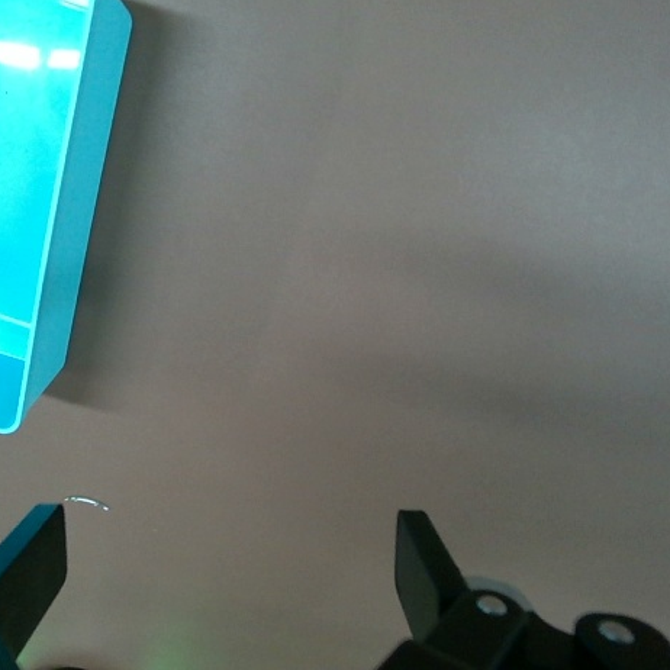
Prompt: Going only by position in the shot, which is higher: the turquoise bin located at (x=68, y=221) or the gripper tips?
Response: the turquoise bin located at (x=68, y=221)

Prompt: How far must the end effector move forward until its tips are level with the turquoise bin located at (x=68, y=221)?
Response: 9.9 in

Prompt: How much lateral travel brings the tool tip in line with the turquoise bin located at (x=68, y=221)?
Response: 5.2 in left

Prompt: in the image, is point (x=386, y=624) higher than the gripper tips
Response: no

